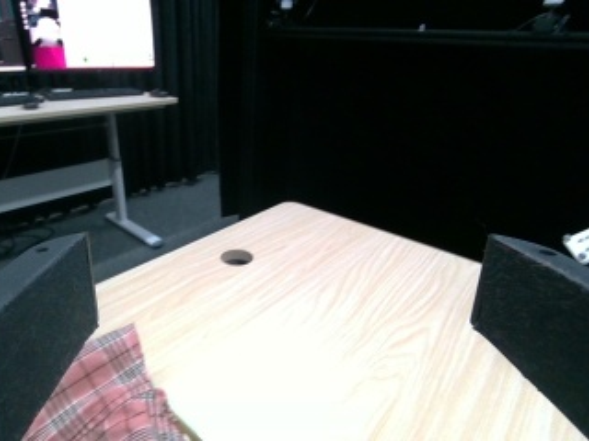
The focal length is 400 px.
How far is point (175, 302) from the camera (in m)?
0.511
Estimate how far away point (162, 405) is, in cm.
25.9
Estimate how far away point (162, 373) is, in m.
0.405
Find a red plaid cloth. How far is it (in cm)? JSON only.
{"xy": [105, 405], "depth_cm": 25.5}
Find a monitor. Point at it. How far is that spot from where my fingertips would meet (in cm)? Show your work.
Where the fingertips would meet: at (282, 247), depth ≈ 11.4 cm
Monitor: at (83, 33), depth ≈ 185.5 cm
Forward = object depth - fingertip depth = 185.5 - 11.4 = 174.1 cm
Right of the fingertips ≈ -78.1 cm
Down from the fingertips ≈ -88.3 cm
Total distance = √(forward² + right² + down²) = √(174.1² + (-78.1)² + (-88.3)²) = 210.3 cm
